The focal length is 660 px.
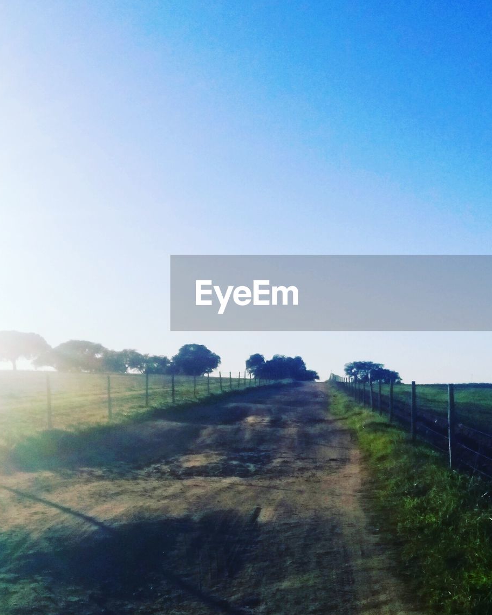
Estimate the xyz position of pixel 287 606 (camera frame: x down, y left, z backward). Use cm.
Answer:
(298, -42, -661)

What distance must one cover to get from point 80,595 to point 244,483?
690 centimetres

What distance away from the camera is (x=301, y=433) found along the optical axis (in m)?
24.4

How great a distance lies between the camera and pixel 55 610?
21.3 ft

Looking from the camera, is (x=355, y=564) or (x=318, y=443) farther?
(x=318, y=443)

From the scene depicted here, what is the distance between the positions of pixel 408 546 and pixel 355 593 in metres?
1.77

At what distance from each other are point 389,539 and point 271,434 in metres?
15.0

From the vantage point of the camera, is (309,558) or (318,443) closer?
(309,558)

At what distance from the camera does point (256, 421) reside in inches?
1150

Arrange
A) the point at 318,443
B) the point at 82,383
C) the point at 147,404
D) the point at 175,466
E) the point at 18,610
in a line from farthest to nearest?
the point at 82,383
the point at 147,404
the point at 318,443
the point at 175,466
the point at 18,610

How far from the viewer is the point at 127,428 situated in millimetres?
23491

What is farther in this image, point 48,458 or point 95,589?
point 48,458

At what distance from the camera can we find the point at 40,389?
5010 centimetres

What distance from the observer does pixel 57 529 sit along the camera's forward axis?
373 inches

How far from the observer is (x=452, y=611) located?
242 inches

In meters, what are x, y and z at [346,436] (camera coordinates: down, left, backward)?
(4.48, -3.47, -22.72)

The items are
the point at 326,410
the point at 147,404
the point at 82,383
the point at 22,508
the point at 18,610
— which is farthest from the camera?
the point at 82,383

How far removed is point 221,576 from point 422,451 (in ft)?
27.0

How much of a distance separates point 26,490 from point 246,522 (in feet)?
16.2

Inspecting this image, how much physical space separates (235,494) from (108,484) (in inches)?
111

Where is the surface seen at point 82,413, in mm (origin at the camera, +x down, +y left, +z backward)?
(4348, 6676, -26957)

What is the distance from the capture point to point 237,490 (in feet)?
42.0

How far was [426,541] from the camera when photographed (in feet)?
27.8
